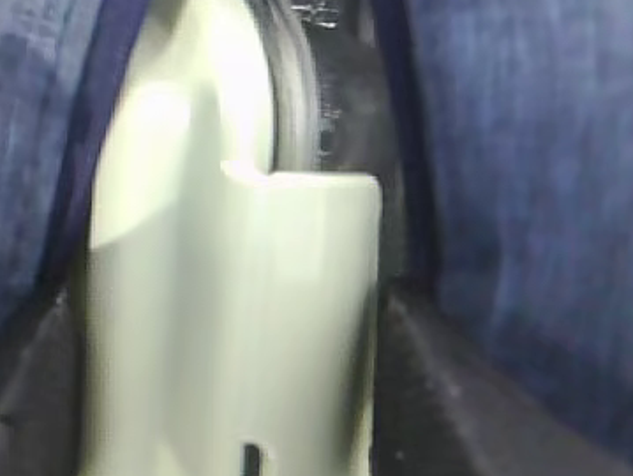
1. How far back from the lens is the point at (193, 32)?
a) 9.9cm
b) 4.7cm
a
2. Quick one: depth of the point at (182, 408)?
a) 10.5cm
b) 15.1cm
a
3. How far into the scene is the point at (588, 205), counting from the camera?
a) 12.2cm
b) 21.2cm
a
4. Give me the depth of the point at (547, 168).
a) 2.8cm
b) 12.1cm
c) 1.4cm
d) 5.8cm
b
